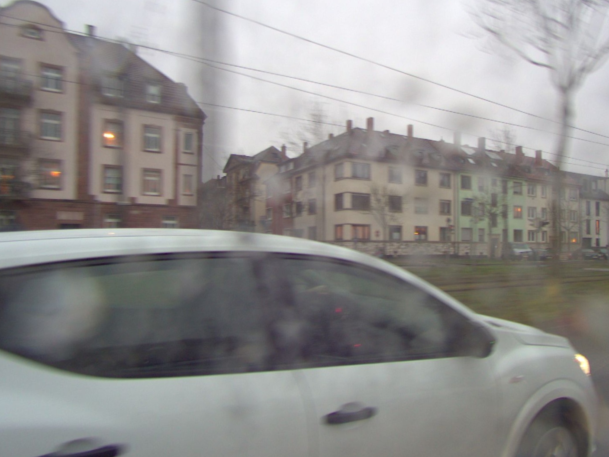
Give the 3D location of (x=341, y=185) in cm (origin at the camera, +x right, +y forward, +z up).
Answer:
(389, 4444, 435)

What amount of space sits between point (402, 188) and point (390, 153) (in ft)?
13.0

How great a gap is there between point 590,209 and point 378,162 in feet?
136

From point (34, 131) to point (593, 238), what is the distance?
74.7 metres

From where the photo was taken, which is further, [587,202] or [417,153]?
[587,202]

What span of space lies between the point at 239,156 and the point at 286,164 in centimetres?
2950

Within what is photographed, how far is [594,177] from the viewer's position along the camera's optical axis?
224ft

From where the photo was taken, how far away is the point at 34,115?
105 feet

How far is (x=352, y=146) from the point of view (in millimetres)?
45598

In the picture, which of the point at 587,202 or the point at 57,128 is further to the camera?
the point at 587,202

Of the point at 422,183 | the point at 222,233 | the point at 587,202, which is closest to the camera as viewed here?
the point at 222,233

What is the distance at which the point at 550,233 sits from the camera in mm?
8447

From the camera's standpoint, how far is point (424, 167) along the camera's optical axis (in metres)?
48.8

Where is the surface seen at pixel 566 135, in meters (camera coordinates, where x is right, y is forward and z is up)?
(5.40, 8.46, 1.83)

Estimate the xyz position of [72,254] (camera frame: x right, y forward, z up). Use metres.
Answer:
(-0.76, 1.45, -0.08)

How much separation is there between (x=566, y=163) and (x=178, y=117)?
773cm

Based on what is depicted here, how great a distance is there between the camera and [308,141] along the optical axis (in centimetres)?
1934

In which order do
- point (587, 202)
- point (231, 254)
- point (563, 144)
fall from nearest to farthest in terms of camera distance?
point (231, 254)
point (563, 144)
point (587, 202)

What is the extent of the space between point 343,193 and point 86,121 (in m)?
23.5

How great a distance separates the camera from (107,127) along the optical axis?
34257 mm

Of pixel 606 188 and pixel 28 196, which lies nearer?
pixel 28 196

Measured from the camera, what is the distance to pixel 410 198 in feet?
157

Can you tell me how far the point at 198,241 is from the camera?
5.50 ft
